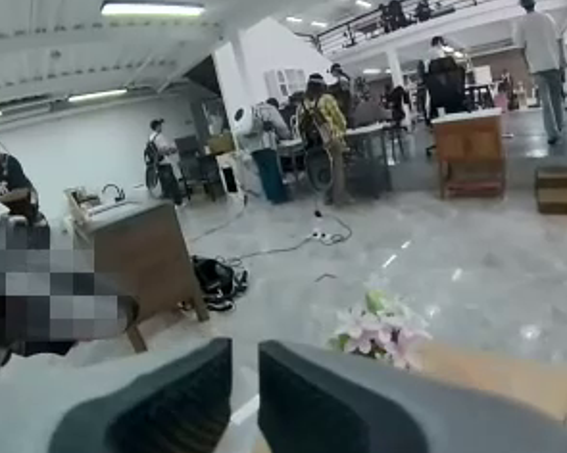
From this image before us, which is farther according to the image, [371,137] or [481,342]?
[371,137]

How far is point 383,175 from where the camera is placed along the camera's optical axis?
3.338m

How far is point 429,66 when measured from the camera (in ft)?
10.323

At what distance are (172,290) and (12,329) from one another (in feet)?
4.705

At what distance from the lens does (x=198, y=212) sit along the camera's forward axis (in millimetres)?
4395

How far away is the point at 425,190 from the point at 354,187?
0.856 m

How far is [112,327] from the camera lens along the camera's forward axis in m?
0.183

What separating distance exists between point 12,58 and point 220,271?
152.47 inches

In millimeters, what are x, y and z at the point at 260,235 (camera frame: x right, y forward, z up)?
(-229, 2922, -89)

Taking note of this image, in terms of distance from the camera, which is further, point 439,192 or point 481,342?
point 439,192

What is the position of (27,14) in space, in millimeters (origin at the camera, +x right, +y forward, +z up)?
(-2511, 1769, 2122)

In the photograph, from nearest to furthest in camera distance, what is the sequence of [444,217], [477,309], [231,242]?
[477,309], [444,217], [231,242]

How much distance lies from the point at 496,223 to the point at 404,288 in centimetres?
106.4

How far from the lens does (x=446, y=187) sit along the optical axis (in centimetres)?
275.2

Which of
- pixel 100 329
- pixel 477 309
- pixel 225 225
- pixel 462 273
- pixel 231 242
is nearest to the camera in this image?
pixel 100 329

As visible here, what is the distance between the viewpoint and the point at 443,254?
1850 millimetres

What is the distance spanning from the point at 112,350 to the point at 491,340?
1.950 metres

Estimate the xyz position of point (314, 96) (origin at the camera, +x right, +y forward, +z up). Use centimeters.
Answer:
(34.4, 284.1, 133.1)

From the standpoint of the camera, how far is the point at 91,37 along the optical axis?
2619mm

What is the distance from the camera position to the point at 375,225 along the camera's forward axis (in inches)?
99.94

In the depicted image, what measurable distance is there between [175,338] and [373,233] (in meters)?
1.697

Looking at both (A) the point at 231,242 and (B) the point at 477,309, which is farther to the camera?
(A) the point at 231,242

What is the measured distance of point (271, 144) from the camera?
3.629m
